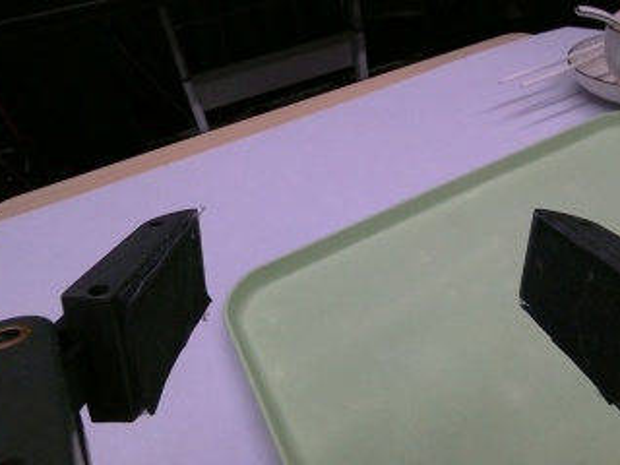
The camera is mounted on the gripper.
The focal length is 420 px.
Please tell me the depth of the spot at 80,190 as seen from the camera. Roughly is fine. 0.50 m
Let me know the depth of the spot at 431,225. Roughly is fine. 0.29 m
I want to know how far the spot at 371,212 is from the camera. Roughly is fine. 0.33 m
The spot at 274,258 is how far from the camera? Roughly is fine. 0.28 m
